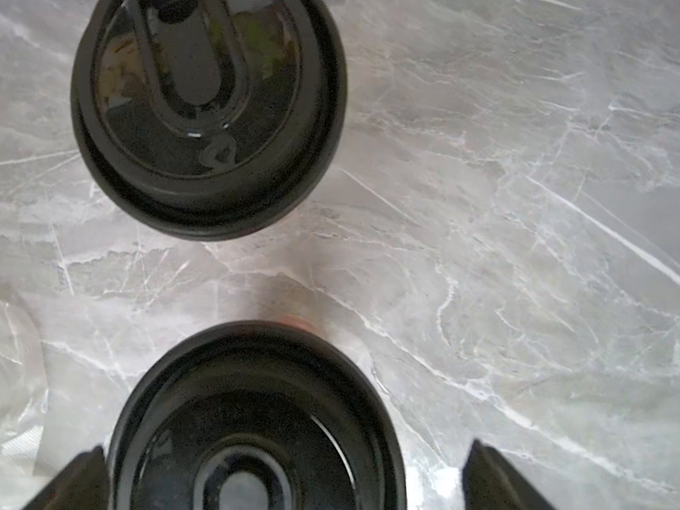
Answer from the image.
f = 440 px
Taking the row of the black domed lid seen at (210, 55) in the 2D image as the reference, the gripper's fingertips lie below it.
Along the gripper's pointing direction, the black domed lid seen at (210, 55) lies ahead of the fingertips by 70 millimetres.
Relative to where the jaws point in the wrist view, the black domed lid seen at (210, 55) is 72 millimetres up.
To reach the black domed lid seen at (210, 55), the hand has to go left.
